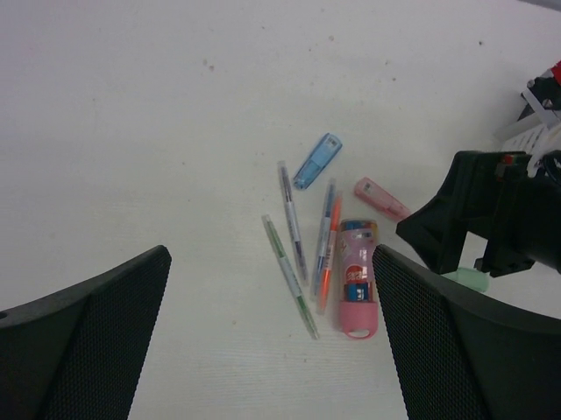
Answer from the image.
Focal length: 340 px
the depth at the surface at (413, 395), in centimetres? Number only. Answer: 10.7
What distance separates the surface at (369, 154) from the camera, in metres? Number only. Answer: 0.460
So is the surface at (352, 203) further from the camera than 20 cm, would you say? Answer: yes
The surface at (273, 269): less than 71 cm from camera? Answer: yes
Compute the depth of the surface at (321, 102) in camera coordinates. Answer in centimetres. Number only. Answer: 45.9
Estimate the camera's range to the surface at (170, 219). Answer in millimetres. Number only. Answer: 380
